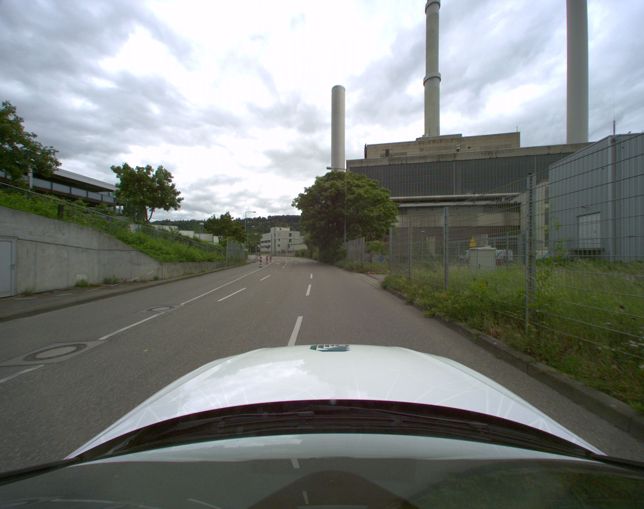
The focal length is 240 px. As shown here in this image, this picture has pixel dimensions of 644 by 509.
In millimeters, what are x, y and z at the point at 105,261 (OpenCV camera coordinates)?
(-10979, 423, 12000)

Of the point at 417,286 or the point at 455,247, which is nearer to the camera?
the point at 455,247

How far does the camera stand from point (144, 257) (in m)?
13.3

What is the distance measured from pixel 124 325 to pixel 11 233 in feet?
22.7

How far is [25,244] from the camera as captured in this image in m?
8.62

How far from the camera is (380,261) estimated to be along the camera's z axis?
830 inches

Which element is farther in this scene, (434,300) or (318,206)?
(318,206)

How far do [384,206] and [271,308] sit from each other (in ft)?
105

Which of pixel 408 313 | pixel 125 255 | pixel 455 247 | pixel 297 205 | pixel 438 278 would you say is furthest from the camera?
pixel 297 205

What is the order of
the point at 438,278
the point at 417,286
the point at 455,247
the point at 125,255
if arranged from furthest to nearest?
the point at 125,255, the point at 417,286, the point at 438,278, the point at 455,247

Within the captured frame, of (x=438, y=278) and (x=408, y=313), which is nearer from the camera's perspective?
(x=408, y=313)

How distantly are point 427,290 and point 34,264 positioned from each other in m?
13.8

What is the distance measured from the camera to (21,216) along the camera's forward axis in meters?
8.45

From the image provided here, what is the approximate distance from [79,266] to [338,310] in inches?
477

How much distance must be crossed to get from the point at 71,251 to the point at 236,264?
854 inches

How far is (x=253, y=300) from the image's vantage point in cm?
836

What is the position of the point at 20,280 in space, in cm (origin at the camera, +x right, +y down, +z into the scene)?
(-1073, 97, 846)

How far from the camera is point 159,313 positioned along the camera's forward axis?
271 inches

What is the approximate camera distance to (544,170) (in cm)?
347

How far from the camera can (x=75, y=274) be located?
1059 cm

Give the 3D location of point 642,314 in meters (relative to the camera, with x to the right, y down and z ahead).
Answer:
(3.63, 0.70, 2.77)

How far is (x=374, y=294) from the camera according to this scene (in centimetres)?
901

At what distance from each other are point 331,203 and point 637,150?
29346 millimetres
